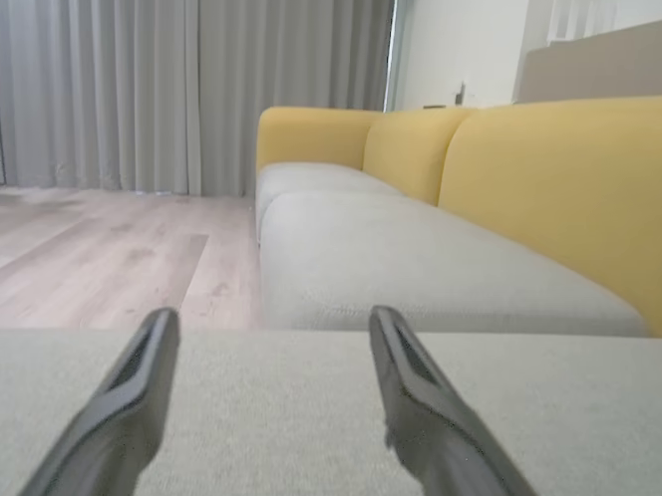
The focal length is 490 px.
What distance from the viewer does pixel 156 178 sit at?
3.618 m

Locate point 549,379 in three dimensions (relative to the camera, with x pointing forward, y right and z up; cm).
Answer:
(41.9, 18.0, -11.0)

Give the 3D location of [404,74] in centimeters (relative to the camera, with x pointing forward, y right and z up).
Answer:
(334.1, 46.4, 113.2)

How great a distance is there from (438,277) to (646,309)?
352 mm

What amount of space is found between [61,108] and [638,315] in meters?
3.744

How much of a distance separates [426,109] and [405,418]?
2.217m

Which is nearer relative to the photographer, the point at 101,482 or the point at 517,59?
the point at 101,482

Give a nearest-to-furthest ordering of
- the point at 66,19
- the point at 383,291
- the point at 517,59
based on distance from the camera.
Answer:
the point at 383,291, the point at 517,59, the point at 66,19

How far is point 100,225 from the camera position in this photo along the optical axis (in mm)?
2443

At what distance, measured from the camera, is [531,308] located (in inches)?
29.18

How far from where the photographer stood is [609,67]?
4.833 feet

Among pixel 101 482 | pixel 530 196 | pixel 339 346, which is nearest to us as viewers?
pixel 101 482

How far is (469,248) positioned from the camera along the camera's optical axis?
3.192 ft

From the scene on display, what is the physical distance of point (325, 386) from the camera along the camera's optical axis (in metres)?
0.371

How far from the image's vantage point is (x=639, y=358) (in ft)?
1.634

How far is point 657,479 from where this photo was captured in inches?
11.99

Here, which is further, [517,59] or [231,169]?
[231,169]

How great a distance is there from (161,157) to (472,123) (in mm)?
2621

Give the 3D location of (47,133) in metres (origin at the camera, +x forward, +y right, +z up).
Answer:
(3.426, -2.094, 0.856)

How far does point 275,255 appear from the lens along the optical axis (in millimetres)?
1095

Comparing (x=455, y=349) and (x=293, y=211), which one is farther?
(x=293, y=211)

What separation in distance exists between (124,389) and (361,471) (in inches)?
9.41

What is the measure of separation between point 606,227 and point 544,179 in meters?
0.246
